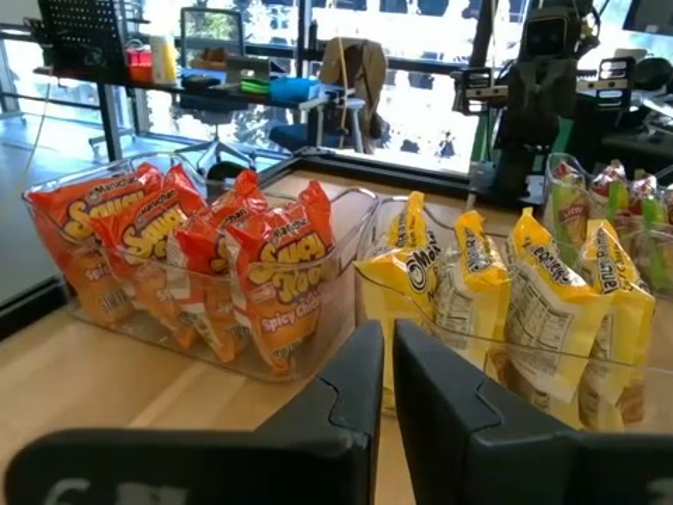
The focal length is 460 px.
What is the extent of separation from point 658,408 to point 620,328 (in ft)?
0.401

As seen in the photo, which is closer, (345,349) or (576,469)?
(576,469)

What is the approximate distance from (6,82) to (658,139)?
491.1 centimetres

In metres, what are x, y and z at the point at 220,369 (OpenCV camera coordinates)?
(-0.088, 0.089, 0.343)

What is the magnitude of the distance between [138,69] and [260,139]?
146.2cm

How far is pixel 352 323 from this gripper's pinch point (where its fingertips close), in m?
0.303

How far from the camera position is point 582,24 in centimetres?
53.1

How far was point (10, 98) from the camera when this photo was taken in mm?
4071

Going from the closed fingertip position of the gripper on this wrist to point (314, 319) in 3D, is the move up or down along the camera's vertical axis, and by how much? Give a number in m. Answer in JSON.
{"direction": "down", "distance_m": 0.031}

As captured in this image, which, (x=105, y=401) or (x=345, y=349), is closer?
(x=345, y=349)

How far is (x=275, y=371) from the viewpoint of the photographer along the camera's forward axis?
335 millimetres

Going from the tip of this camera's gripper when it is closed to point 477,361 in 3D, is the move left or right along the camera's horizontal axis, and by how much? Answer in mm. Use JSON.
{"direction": "right", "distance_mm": 78}

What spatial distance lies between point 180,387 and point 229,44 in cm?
382.0

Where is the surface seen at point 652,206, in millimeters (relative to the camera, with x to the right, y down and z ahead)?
(338, -49, 477)

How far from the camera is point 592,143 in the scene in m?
1.059

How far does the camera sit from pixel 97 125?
12.814 feet

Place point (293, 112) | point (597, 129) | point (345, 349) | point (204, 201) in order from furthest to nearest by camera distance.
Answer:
point (293, 112) → point (597, 129) → point (204, 201) → point (345, 349)

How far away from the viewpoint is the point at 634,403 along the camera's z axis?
0.291 meters

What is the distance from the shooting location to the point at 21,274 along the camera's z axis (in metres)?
2.138

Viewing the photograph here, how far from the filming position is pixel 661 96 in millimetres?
1181

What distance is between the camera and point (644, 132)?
1.016m

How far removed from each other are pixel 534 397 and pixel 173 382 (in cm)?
24.6

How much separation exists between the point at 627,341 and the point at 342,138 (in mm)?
2637

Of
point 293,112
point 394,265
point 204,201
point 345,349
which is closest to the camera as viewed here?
point 345,349

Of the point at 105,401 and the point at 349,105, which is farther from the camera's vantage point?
the point at 349,105

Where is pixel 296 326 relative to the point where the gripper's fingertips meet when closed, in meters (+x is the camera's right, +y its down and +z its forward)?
(-0.041, 0.033, 0.221)

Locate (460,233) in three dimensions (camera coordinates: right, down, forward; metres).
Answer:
(0.094, -0.014, 0.343)
